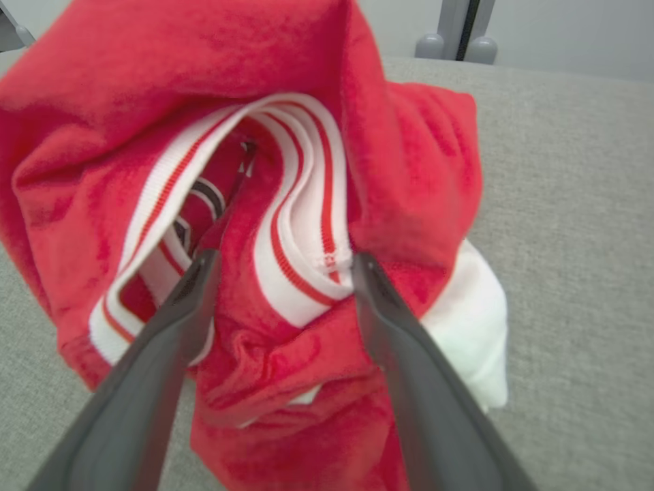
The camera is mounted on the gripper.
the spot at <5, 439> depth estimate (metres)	0.12
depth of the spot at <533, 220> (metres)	0.17
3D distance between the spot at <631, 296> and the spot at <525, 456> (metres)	0.08
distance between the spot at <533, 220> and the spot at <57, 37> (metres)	0.20
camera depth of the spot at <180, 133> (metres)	0.09
